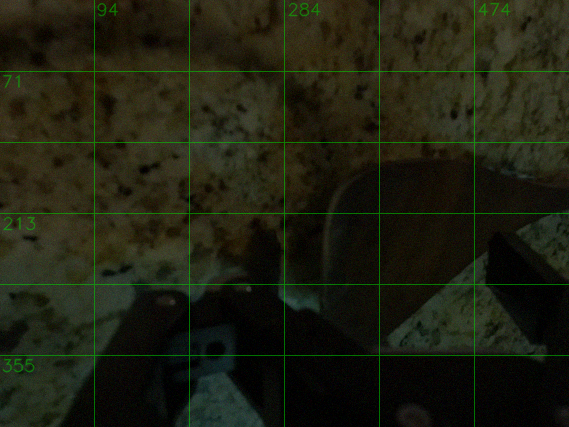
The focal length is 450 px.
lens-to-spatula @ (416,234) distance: 17 cm
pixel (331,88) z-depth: 15 cm
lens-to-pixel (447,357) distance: 9 cm
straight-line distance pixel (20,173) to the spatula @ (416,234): 13 cm
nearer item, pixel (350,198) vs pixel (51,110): pixel (51,110)
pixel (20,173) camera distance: 12 cm
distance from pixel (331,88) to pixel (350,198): 4 cm
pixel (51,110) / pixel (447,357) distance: 11 cm
